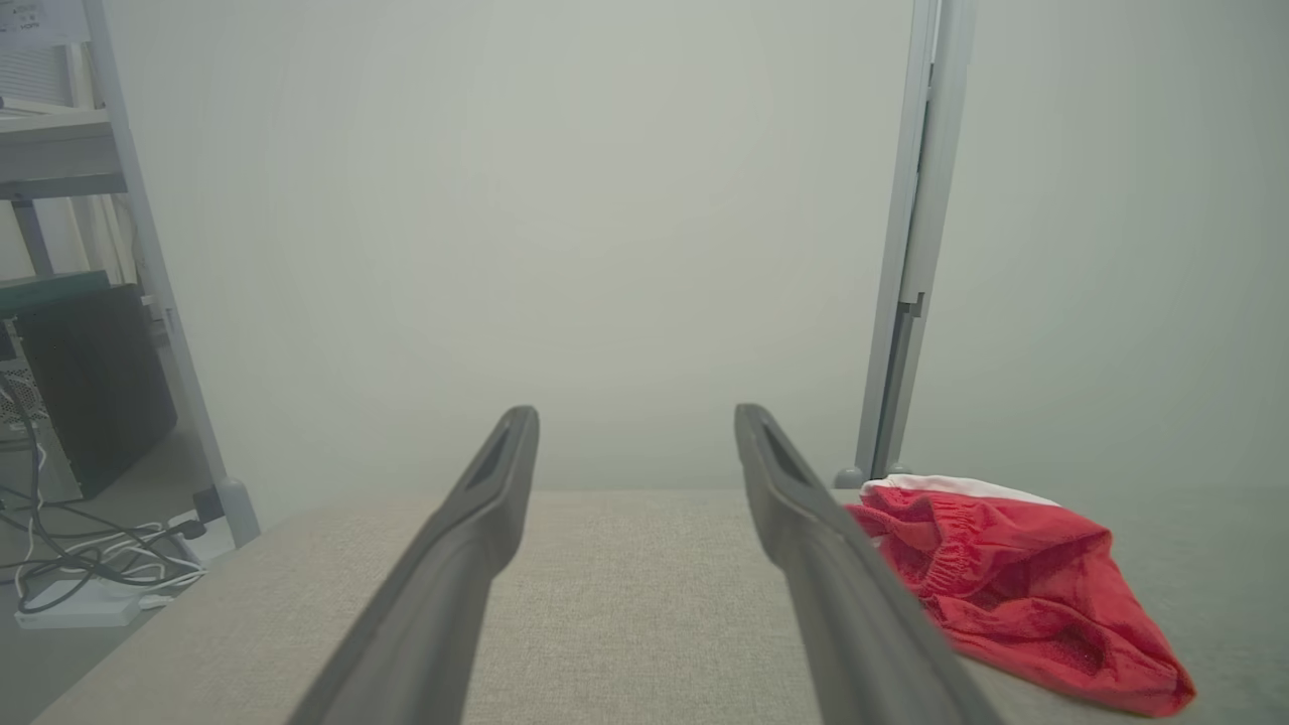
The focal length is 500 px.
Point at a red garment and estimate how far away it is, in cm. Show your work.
Pixel: (1004, 565)
Opposite edges: (995, 666), (1058, 507)
Size in pixels = √((1058 − 995)² + (666 − 507)²) = 171 px
Physical size ≈ 9.0 cm
Distance = focal length × physical size / size in pixels = 500 × 9.0 / 171 = 26.3 cm
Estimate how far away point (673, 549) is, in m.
0.361
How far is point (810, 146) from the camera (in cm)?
59.9
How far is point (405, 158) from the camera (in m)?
0.590
